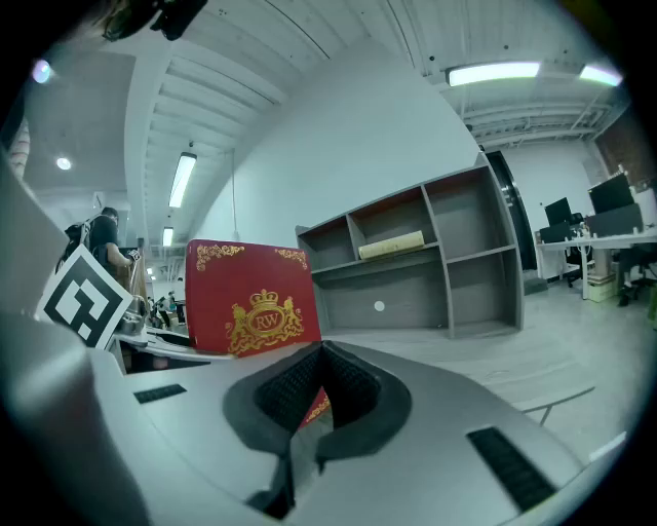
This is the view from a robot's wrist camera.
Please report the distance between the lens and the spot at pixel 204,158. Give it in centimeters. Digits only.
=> 158.8
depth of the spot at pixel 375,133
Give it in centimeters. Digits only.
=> 65.7
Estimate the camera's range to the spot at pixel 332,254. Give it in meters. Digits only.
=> 0.833
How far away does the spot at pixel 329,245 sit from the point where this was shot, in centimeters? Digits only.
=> 84.2
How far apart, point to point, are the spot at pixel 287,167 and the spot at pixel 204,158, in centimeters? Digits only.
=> 171.9
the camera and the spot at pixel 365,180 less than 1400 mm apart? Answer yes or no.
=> Yes.
